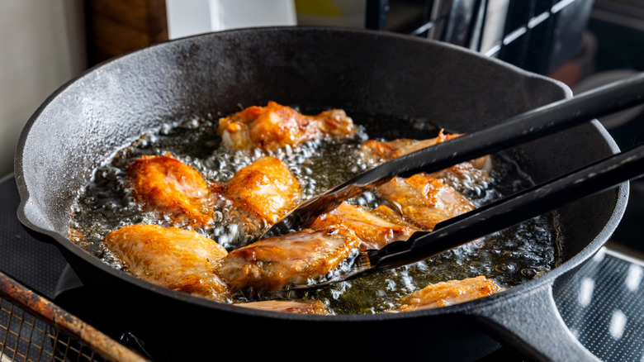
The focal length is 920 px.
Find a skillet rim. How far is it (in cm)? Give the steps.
Location: (291, 316)
Edges: (18, 175), (621, 216)
Apparent size = √((621 − 18)² + (216 − 175)²) = 604 px
Real size ≈ 29.0 cm
Depth = focal length × real size ÷ apparent size = 920 × 29.0 ÷ 604 = 44.2 cm
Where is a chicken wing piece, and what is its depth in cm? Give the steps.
Location: (287, 259)
Edges: (221, 275), (358, 240)
Apparent size = √((358 − 221)² + (275 − 240)²) = 141 px
Real size ≈ 7.8 cm
Depth = focal length × real size ÷ apparent size = 920 × 7.8 ÷ 141 = 50.9 cm
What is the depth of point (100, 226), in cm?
55.6
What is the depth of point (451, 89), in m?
0.67
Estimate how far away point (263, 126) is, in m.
0.63
